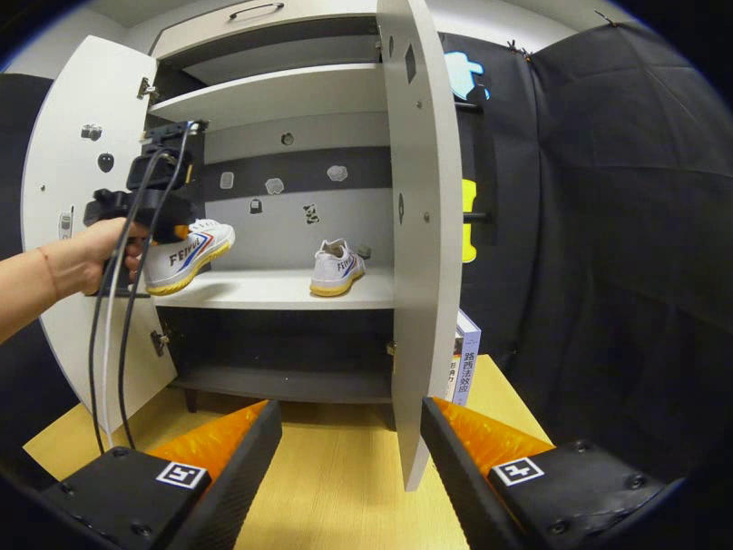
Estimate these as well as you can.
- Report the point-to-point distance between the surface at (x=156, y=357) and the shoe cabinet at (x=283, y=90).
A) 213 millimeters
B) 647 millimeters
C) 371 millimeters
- B
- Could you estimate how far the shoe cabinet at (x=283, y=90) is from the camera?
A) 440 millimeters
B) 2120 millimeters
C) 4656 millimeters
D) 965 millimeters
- A
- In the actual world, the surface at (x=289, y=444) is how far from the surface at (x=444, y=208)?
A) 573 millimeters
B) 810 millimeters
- A
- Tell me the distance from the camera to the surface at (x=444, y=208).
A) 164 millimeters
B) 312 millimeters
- A
